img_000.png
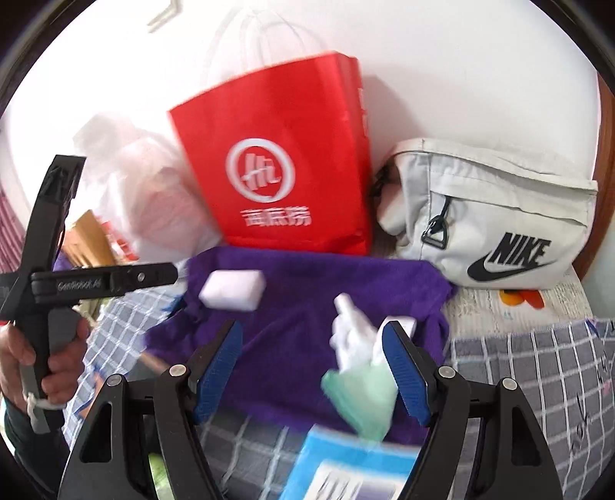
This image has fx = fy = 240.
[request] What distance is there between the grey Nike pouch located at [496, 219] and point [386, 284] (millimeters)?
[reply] About 158 millimeters.
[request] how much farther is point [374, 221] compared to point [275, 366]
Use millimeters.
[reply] My estimate is 96 millimeters.
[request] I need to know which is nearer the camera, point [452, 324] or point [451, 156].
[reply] Point [451, 156] is the nearer one.
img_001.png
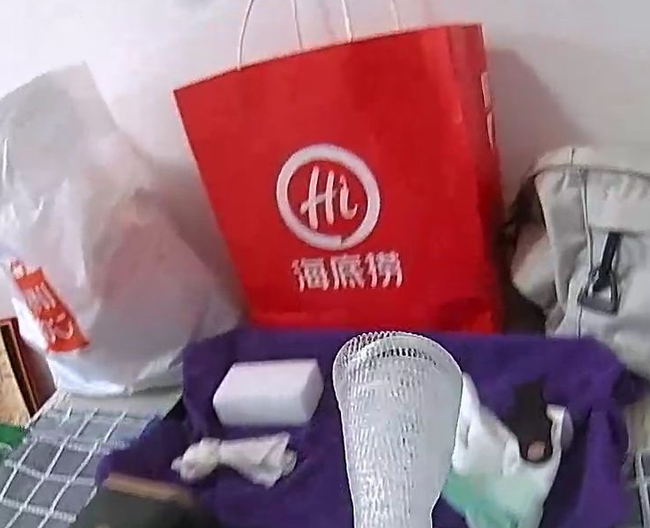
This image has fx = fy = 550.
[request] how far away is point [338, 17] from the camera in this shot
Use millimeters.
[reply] That's 489 millimeters.
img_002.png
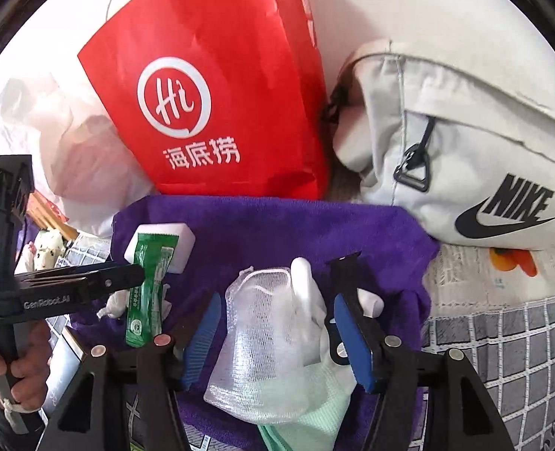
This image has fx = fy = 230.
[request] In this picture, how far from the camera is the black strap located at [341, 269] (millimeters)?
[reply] Roughly 175 millimeters from the viewpoint.
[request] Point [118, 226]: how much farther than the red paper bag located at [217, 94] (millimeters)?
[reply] Point [118, 226] is farther by 98 millimeters.
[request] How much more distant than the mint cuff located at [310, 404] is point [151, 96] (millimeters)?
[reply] Roughly 65 millimeters farther from the camera.
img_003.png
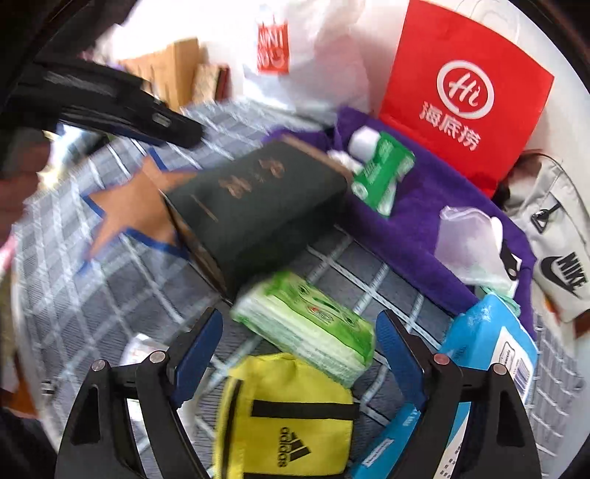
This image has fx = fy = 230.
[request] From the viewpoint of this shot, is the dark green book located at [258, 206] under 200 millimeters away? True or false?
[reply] True
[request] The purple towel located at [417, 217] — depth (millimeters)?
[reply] It's roughly 231 millimeters from the lens.
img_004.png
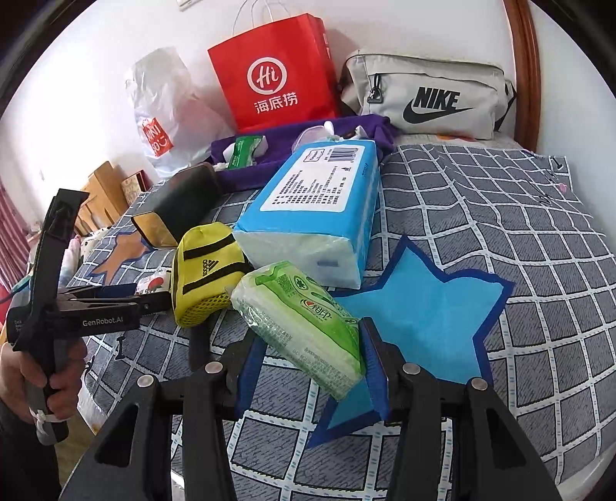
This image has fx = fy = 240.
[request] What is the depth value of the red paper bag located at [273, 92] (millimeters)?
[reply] I'd say 389 millimeters.
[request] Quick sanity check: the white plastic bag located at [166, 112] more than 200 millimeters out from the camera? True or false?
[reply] True
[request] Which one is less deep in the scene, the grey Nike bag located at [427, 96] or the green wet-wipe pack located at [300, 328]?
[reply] The green wet-wipe pack is nearer the lens.
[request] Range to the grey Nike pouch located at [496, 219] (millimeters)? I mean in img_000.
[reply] Around 202 millimeters.
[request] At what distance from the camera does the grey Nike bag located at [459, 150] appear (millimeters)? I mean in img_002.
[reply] Its depth is about 130 millimeters.
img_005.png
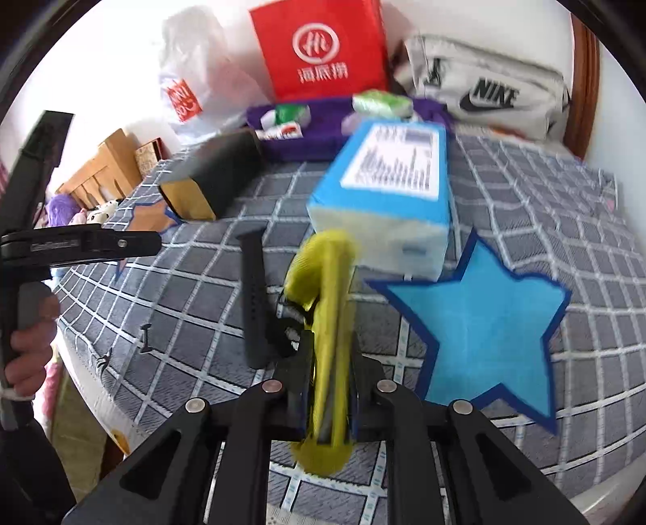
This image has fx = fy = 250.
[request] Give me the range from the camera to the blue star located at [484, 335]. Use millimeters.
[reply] Roughly 133 millimeters from the viewpoint.
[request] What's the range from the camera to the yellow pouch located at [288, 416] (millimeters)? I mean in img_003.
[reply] I'd estimate 102 millimeters.
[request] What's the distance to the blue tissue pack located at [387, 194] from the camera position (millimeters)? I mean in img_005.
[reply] Roughly 145 millimeters from the viewpoint.
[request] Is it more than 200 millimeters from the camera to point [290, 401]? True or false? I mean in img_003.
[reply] False
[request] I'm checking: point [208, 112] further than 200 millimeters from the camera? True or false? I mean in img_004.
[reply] True
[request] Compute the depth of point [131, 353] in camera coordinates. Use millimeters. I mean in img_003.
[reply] Its depth is about 118 millimeters.
